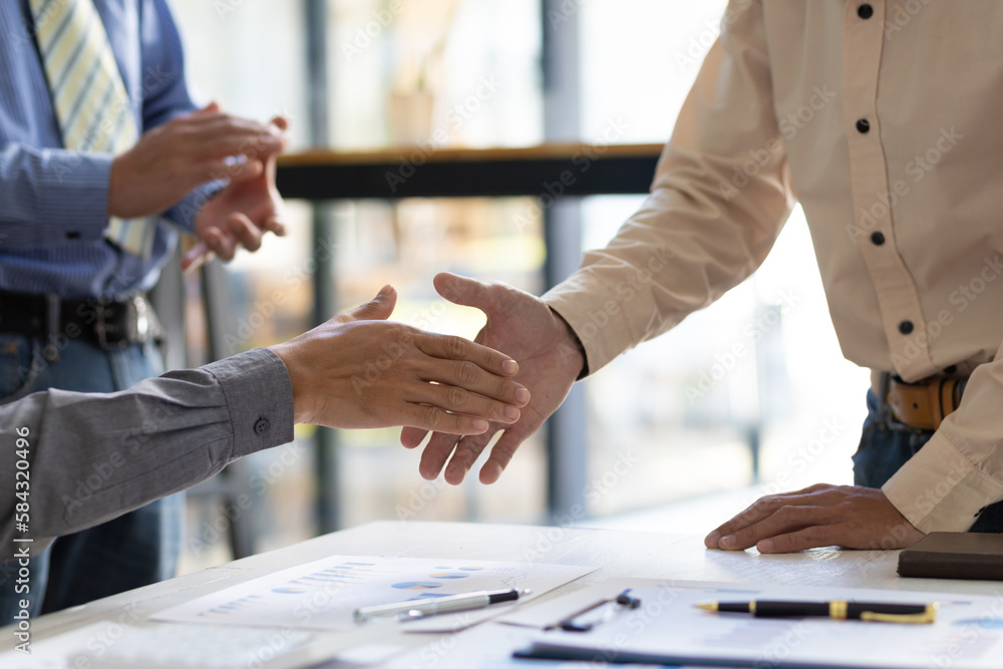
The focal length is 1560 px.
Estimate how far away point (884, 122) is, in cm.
118.2
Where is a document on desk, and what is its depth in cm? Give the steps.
Pixel: (364, 589)
Edge pixels: (153, 616), (596, 568)
Size in the image = sqrt((596 - 153)^2 + (616 - 568)^2) = 446 px
Real size ≈ 27.4 cm
Depth = focal length * real size / size in the image = 1560 * 27.4 / 446 = 95.8 cm
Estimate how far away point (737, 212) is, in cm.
132.9
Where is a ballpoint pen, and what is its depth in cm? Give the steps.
Pixel: (830, 610)
Edge pixels: (698, 606), (935, 614)
Size in the image = sqrt((935 - 698)^2 + (614 - 606)^2) = 237 px
Real size ≈ 13.1 cm
Depth = focal length * real size / size in the image = 1560 * 13.1 / 237 = 86.2 cm
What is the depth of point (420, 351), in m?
1.080
